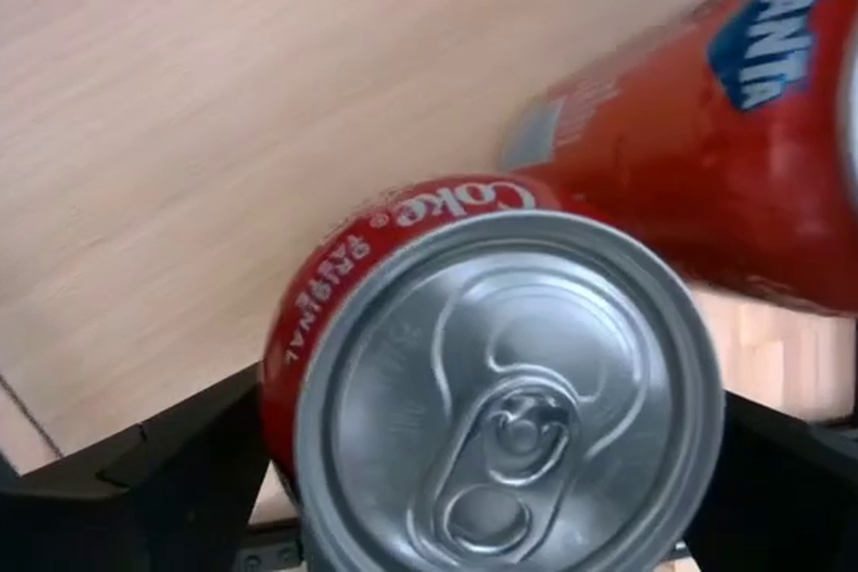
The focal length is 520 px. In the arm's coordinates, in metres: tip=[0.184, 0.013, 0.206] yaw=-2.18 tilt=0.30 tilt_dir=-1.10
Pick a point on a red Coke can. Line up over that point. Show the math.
Red Coke can: at (501, 396)
Where the gripper would land: (458, 376)
Offset right in the picture ~ -0.005 m (measured parallel to the ground, though from here the point appears right of the landing spot)
Offset up in the picture ~ 0.009 m (measured parallel to the ground, though from here the point appears below the landing spot)
Picture right, in the arm's axes = (cos(yaw), sin(yaw)) = (cos(-2.18), sin(-2.18)) = (-0.572, -0.820)
Picture up, in the arm's axes = (-sin(yaw), cos(yaw)) = (0.820, -0.572)
Move = offset right * picture right + offset up * picture up = -0.005 * (-0.572, -0.820) + 0.009 * (0.820, -0.572) = (0.010, -0.001) m
Target = tip + move = (0.184, 0.013) + (0.010, -0.001) = (0.194, 0.012) m
Length of the move = sqrt(0.010**2 + (-0.001)**2) = 0.010 m
Already lined up (within 0.02 m)? 0.010 < 0.02, so yes
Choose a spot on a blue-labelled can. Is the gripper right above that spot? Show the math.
Blue-labelled can: at (731, 159)
Where the gripper would land: (458, 376)
Offset right in the picture ~ 0.031 m
Offset up in the picture ~ 0.041 m
Picture right, in the arm's axes = (cos(yaw), sin(yaw)) = (cos(-2.18), sin(-2.18)) = (-0.572, -0.820)
Picture up, in the arm's axes = (-sin(yaw), cos(yaw)) = (0.820, -0.572)
Move = offset right * picture right + offset up * picture up = 0.031 * (-0.572, -0.820) + 0.041 * (0.820, -0.572) = (0.016, -0.049) m
Target = tip + move = (0.184, 0.013) + (0.016, -0.049) = (0.200, -0.036) m
Length of the move = sqrt(0.016**2 + (-0.049)**2) = 0.052 m
Lined up (within 0.02 m)? 0.052 >= 0.02, so no
